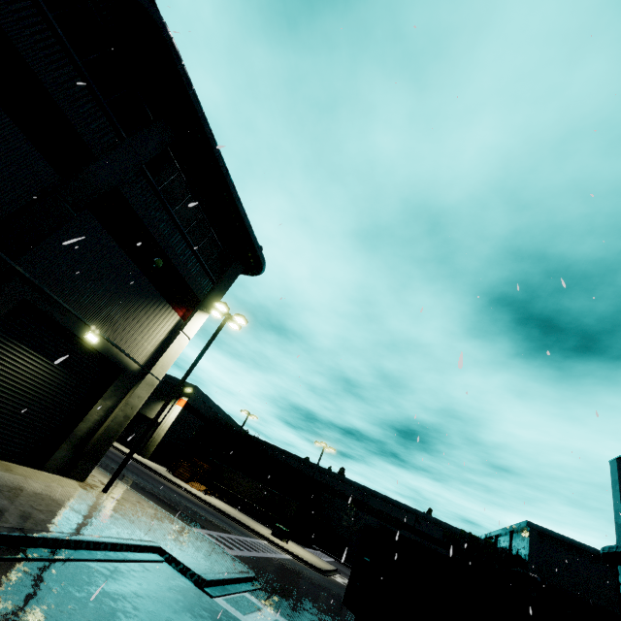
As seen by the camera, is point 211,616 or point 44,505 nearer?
point 211,616

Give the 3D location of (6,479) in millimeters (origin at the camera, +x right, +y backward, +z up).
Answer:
(-8748, -8930, -4869)

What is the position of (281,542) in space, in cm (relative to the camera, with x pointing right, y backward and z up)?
(-269, -2914, -2181)

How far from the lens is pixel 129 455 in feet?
45.6

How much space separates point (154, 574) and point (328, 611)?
1060 cm

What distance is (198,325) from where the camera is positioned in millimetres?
17125

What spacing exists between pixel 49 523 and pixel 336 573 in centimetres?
3120

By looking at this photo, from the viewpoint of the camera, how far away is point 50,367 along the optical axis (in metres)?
11.5

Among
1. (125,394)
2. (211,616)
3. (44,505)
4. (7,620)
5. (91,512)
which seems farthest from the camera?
(125,394)

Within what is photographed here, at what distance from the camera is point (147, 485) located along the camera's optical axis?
23000 millimetres

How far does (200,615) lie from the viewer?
25.7ft

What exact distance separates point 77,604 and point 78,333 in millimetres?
8813

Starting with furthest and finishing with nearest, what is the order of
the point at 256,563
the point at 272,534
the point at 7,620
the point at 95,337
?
the point at 272,534 → the point at 256,563 → the point at 95,337 → the point at 7,620

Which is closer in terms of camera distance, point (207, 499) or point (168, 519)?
point (168, 519)

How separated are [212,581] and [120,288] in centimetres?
1106

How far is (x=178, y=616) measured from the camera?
7215mm

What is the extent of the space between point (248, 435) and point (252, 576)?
5285cm

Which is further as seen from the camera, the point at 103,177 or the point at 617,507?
the point at 617,507

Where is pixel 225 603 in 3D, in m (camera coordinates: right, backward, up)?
(-2.58, -9.42, -8.88)

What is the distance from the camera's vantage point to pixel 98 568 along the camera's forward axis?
747cm

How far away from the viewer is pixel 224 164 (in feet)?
48.9

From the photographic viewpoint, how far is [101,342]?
12.7 metres

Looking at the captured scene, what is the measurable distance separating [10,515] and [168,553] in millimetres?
5011
